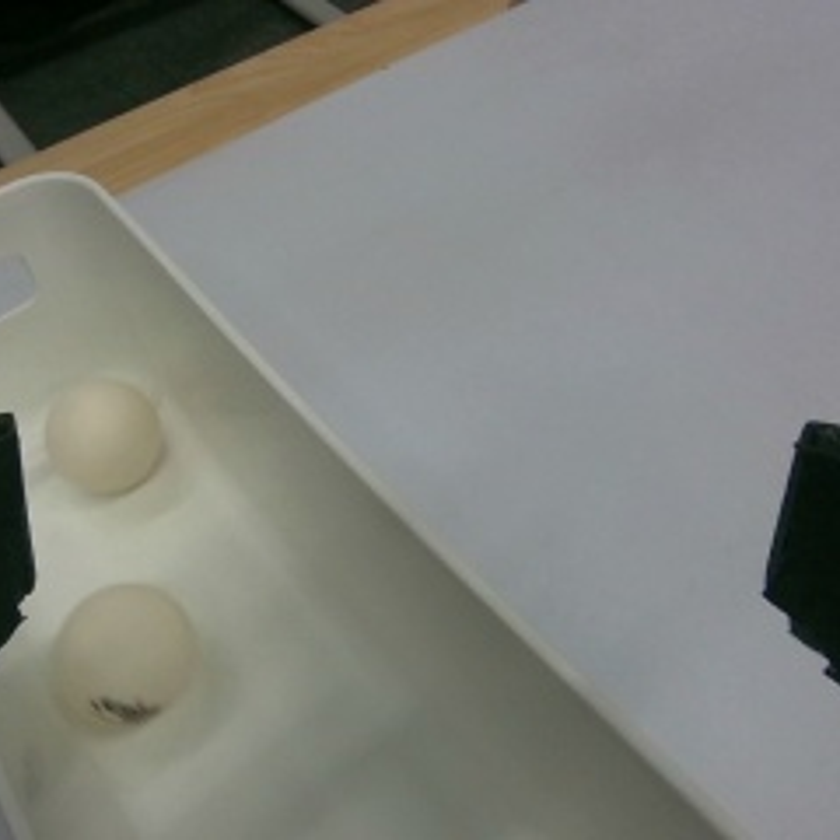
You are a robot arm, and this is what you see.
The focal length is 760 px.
- Jaw opening for the cream ball at x=103, y=428? Round it.
- Around 4 cm
- Range to the cream ball at x=103, y=428? Round it.
- Around 26 cm
